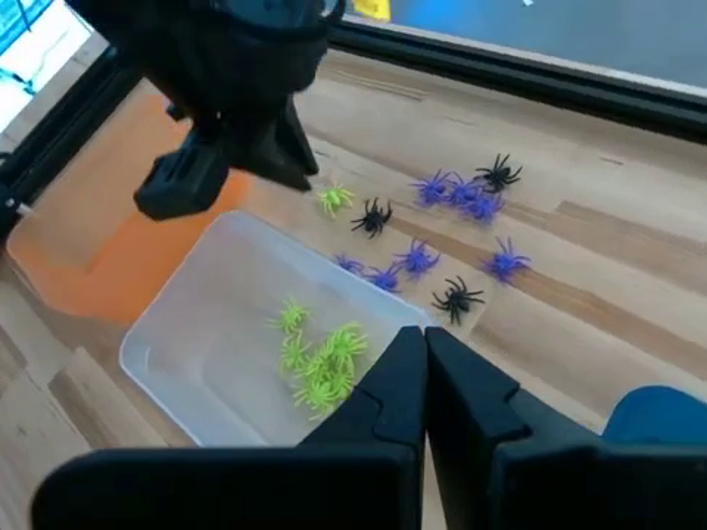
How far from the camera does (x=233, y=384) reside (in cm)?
35.3

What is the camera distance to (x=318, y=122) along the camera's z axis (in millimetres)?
437

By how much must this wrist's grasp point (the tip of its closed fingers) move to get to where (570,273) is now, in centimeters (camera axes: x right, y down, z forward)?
(11.8, -1.4, 18.1)

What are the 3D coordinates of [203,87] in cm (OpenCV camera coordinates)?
(-8.6, -10.2, 28.0)

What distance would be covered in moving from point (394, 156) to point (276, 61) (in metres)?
0.135

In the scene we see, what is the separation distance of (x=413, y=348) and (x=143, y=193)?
230 millimetres

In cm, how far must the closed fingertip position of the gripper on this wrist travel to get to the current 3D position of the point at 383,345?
21.2

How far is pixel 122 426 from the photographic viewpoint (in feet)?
1.238

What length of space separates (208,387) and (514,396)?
32.7cm

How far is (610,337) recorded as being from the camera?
0.868ft

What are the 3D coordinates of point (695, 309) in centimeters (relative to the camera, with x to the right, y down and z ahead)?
(19.1, 2.5, 25.3)

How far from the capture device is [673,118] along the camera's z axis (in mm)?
293

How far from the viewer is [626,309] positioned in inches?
10.51

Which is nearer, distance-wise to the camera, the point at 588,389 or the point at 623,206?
the point at 588,389

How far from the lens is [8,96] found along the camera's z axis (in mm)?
2752

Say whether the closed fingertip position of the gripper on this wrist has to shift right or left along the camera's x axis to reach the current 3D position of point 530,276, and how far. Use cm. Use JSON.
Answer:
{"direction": "right", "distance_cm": 9.6}

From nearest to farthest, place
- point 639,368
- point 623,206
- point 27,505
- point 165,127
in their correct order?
1. point 639,368
2. point 623,206
3. point 27,505
4. point 165,127

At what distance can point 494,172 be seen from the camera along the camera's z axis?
13.43 inches

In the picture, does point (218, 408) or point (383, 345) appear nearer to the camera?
point (383, 345)

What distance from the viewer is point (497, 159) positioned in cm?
34.5

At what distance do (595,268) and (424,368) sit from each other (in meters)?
0.244

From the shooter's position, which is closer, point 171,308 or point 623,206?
point 623,206

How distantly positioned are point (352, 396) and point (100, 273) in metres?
0.358

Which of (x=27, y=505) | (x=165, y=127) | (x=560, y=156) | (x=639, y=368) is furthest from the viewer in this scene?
(x=165, y=127)

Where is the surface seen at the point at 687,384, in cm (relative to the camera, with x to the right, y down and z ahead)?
(17.6, 6.3, 24.0)

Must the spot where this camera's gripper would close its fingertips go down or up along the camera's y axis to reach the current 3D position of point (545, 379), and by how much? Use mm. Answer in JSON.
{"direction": "down", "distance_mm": 47}

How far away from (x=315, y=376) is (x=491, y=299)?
0.128 m
